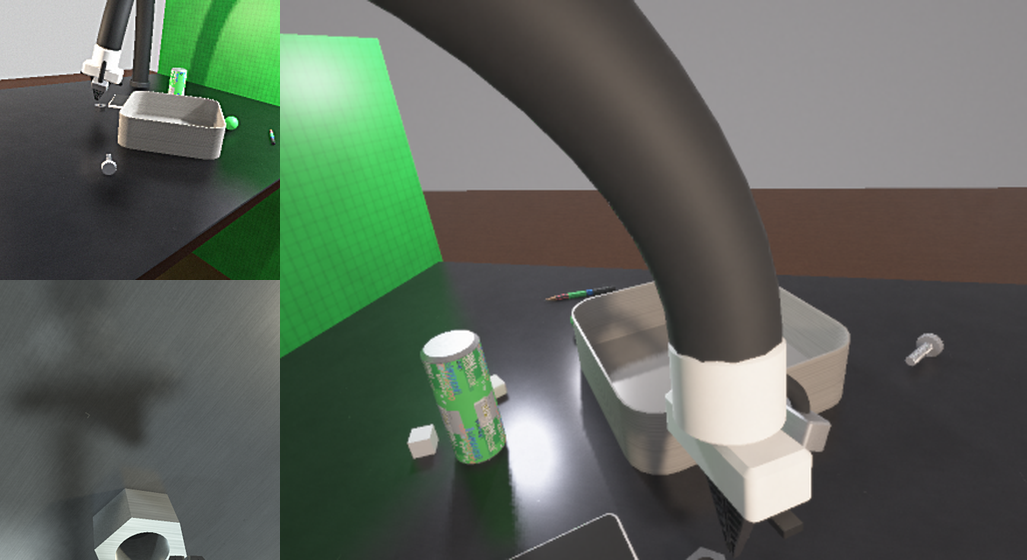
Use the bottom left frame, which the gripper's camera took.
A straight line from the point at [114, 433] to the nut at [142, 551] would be 0.054 metres long.
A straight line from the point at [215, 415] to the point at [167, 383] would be 0.023 metres long.
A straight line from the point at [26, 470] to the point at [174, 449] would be 0.056 metres long.
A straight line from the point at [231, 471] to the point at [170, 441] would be 0.032 metres long.
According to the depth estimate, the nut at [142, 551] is 0.117 metres from the camera.
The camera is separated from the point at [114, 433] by 0.101 metres.
